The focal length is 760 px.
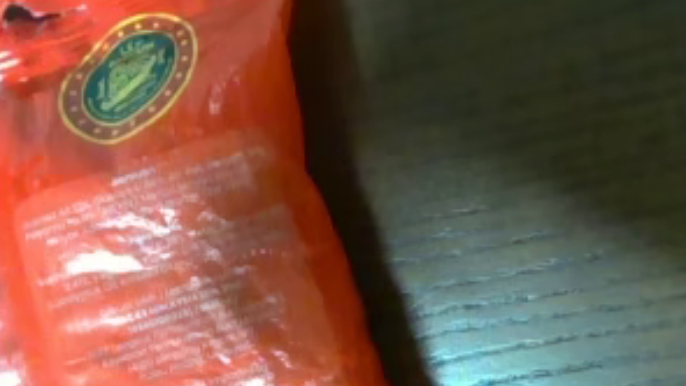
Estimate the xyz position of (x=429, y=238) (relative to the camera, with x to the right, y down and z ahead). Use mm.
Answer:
(17, 9, 148)

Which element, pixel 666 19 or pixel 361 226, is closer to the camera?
pixel 666 19

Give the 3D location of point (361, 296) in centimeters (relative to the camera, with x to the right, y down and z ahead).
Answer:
(0.4, 2.1, 15.3)

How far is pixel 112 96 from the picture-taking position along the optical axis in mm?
139

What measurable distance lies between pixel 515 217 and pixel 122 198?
0.071m

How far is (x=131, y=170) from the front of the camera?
133 millimetres

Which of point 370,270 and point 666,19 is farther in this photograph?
point 370,270

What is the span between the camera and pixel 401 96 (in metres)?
0.147

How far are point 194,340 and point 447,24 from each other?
0.074m

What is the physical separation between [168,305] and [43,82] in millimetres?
51

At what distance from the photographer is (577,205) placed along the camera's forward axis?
138 mm

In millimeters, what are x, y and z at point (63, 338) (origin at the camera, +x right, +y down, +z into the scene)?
(-48, 25, 134)

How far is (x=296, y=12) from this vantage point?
153mm

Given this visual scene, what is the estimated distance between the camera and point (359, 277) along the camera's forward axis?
153mm

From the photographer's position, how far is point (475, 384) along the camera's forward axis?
147mm

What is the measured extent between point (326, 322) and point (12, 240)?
0.186 ft

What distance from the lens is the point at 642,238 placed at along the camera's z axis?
0.135 meters

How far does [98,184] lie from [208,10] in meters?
0.039

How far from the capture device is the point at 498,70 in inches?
5.55
